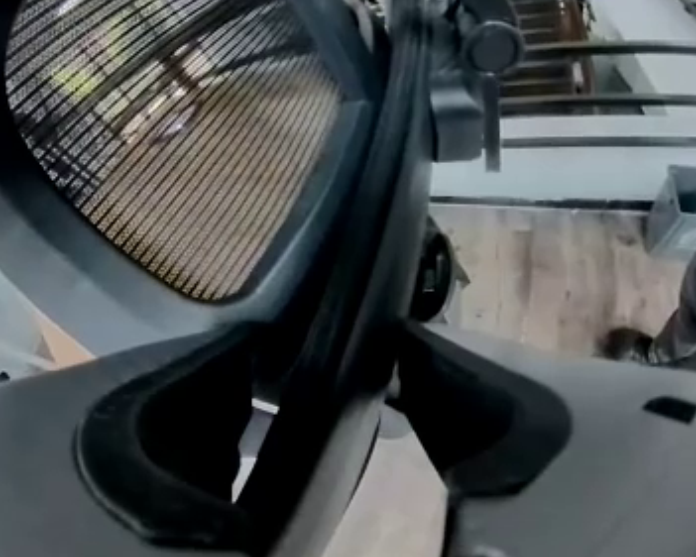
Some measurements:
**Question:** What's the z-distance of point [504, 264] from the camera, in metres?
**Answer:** 1.036

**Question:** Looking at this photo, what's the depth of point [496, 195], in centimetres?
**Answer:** 113.5

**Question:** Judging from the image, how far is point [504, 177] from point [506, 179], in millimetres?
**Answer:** 11

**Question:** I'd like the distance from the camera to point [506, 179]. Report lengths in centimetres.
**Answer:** 108.4

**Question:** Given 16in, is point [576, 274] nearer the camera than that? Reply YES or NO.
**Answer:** NO

